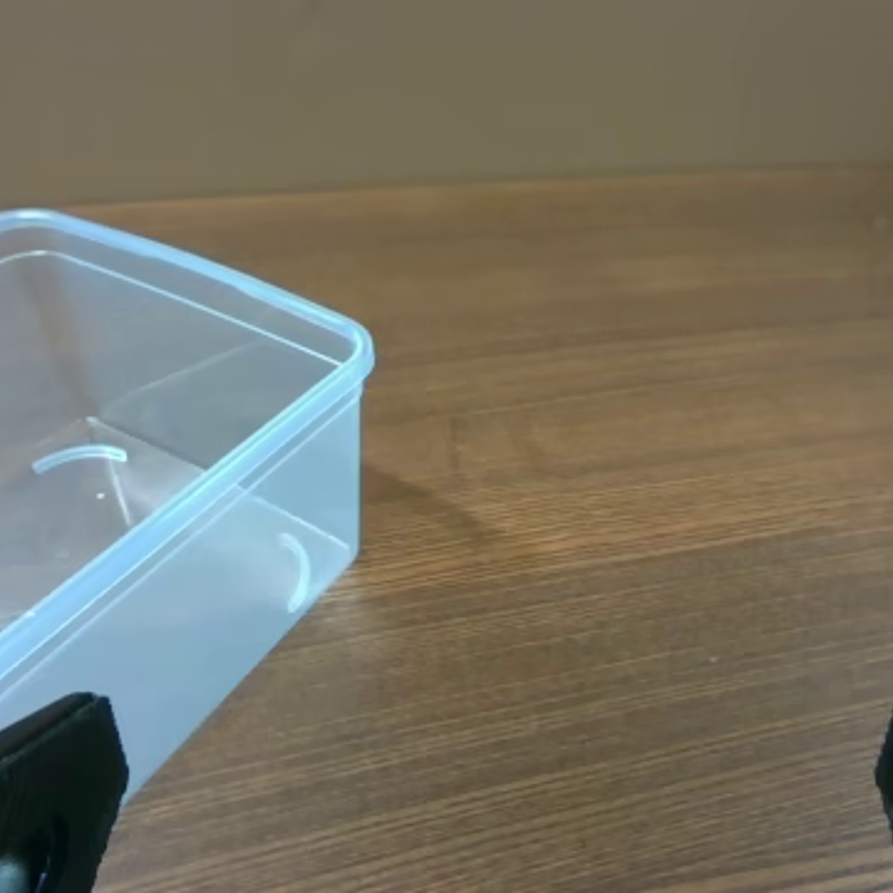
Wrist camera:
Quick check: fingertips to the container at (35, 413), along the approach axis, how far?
255mm.

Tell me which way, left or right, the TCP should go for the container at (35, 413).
Left.

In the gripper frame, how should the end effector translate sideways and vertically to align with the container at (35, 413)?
210mm to the left, 70mm down.

